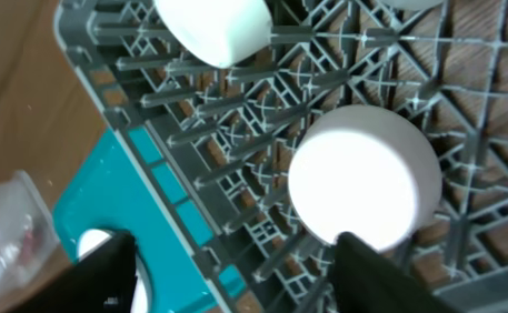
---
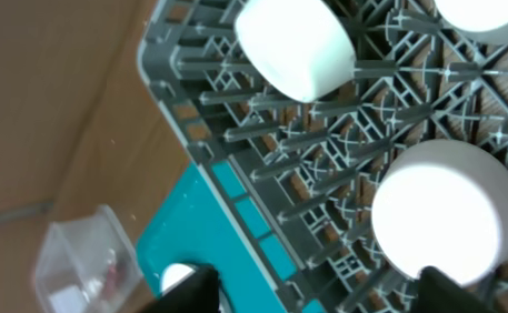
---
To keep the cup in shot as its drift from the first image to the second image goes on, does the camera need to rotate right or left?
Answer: right
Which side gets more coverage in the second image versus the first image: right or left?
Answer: left
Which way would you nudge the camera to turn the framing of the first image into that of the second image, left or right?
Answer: left
